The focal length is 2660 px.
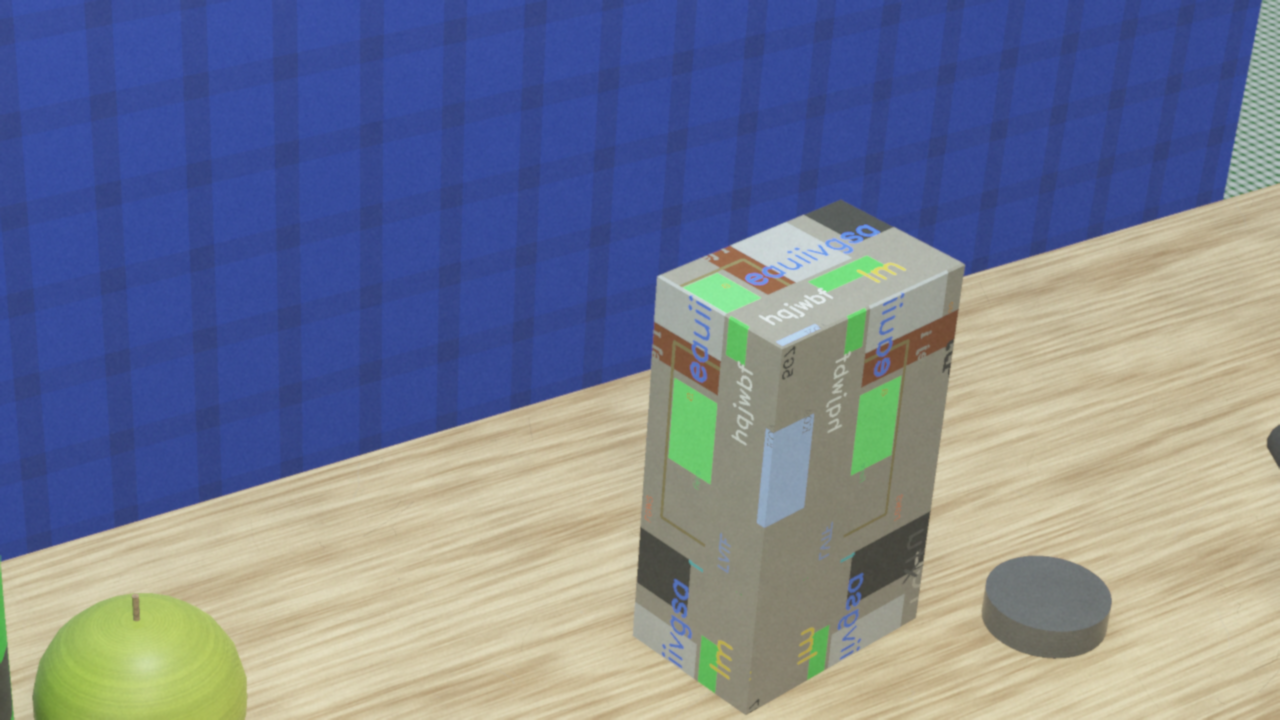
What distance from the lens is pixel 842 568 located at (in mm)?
1000

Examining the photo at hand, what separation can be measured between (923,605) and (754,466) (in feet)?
0.499

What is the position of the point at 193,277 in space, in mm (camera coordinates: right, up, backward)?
(-229, 42, -1363)

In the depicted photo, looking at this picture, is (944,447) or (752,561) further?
(944,447)

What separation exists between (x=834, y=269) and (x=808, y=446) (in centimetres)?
6.5

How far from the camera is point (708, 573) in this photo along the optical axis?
3.232 ft

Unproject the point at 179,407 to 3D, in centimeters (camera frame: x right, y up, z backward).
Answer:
(-24.2, -2.5, -139.8)

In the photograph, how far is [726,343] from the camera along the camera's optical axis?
0.933 m

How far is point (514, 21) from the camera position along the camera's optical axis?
1.399 metres

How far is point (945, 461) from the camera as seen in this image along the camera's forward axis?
3.784 ft

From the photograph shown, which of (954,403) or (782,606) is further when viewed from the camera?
(954,403)

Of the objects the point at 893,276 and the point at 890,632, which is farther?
the point at 890,632

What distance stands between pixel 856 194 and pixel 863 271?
650mm

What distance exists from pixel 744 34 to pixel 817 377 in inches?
23.20

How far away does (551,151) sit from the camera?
1.455m

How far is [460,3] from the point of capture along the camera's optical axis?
1.374 metres

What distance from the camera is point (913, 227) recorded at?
164.6 centimetres
